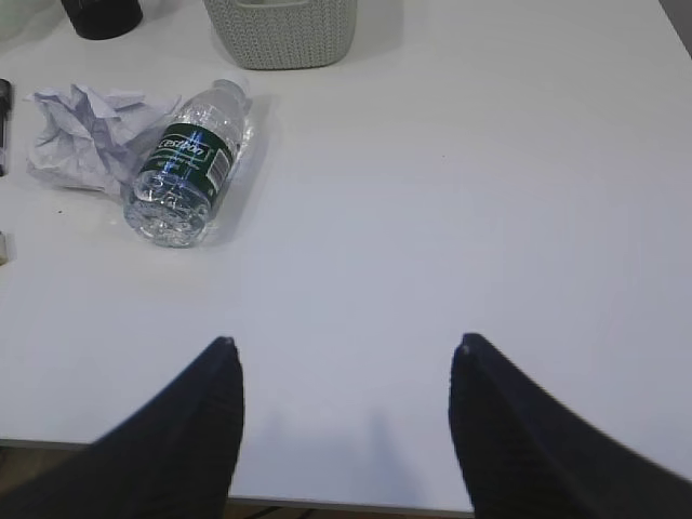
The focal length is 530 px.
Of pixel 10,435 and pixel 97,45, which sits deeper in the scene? Pixel 97,45, it's more distant.
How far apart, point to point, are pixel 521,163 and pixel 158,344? Roughly 32.0 cm.
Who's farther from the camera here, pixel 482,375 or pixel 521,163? I think pixel 521,163.
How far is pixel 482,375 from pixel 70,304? About 37.7 cm, straight-line.
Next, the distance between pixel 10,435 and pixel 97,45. 43.9 cm or so.
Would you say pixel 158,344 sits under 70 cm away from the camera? yes
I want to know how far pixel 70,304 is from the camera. The depth is 39.5 cm.
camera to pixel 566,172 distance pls It's roughly 44.0 cm from the lens.
